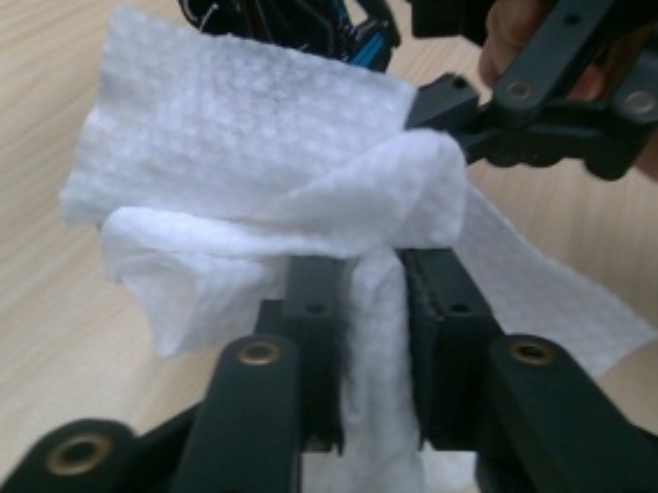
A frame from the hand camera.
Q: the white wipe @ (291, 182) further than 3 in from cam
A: Yes
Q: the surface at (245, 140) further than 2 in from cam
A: Yes
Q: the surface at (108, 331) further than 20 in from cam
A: No
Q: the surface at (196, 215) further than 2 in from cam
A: Yes
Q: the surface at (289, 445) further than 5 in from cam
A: No
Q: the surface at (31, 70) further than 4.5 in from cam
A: Yes
